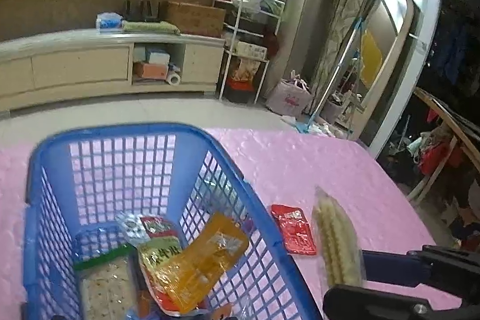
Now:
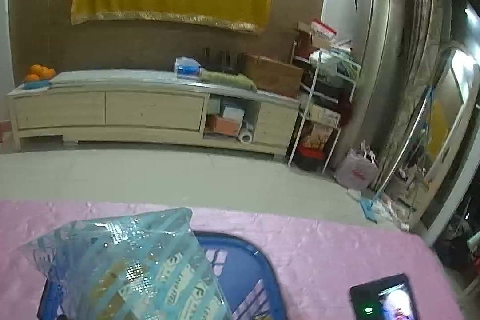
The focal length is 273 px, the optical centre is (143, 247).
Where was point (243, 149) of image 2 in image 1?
[173, 90]
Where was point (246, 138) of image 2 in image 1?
[174, 79]
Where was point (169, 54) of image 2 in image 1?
[91, 12]
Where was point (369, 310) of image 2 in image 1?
moved
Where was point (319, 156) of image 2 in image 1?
[249, 88]
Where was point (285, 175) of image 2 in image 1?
[217, 108]
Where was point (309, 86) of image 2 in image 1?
[232, 25]
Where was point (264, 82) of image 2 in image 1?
[187, 26]
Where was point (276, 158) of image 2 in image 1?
[207, 95]
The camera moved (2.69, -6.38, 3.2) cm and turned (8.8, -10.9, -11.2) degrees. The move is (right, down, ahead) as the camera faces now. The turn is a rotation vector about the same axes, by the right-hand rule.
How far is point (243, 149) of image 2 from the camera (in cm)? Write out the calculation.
In image 1: (173, 90)
Lens distortion: too large to triangulate
Depth by eye ≈ 150.6 cm
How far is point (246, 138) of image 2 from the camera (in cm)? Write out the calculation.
In image 1: (174, 79)
Lens distortion: too large to triangulate
Depth by eye ≈ 145.6 cm
